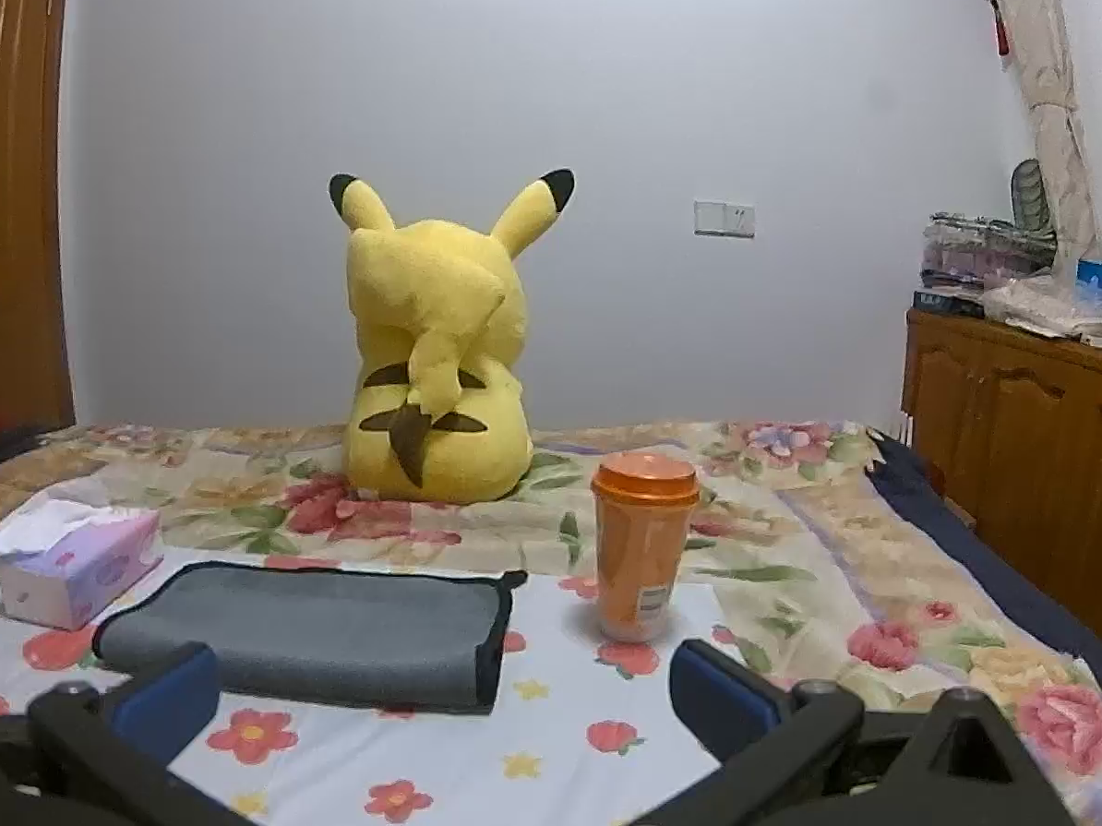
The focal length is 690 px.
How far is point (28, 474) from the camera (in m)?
0.891
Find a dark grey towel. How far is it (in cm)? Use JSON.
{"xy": [288, 632], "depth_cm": 50.2}
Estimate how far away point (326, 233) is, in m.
1.792
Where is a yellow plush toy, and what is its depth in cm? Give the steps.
Position in the image: (437, 428)
Endpoints: (452, 224), (458, 502)
Size in the image = sqrt((458 - 452)^2 + (502 - 224)^2) = 278 px
Physical size: about 36.0 cm
Distance from the camera = focal length * physical size / size in the image = 690 * 36.0 / 278 = 89.4 cm
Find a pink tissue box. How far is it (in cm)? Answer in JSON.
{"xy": [67, 582], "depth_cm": 49.9}
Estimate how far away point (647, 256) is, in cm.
171.9
